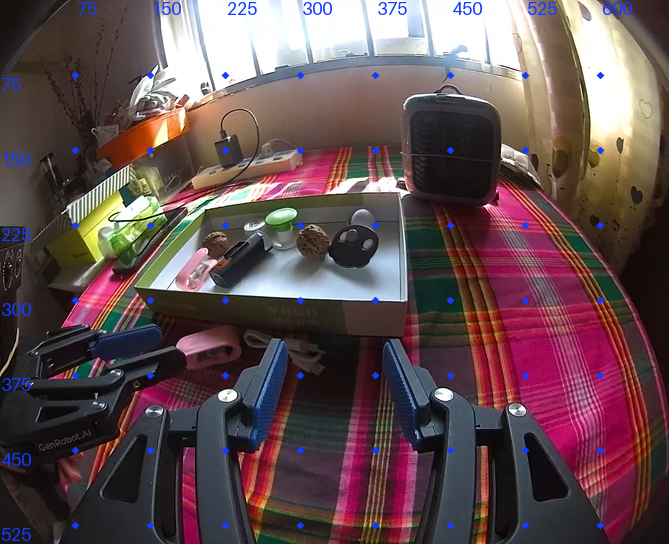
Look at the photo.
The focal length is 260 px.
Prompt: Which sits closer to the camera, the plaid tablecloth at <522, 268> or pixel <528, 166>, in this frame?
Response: the plaid tablecloth at <522, 268>

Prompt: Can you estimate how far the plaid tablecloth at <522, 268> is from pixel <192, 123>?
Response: 80.1 cm

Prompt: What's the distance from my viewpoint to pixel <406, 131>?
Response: 24.4 cm

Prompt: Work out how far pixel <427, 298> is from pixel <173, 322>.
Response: 22.1 cm

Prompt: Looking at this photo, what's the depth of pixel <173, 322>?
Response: 20.4 cm

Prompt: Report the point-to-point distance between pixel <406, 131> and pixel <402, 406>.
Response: 27.2 cm

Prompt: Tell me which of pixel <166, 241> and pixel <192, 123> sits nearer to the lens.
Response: pixel <166, 241>

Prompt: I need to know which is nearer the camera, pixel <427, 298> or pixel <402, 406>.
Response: pixel <402, 406>

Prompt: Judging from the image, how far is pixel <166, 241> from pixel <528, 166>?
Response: 60.6 cm

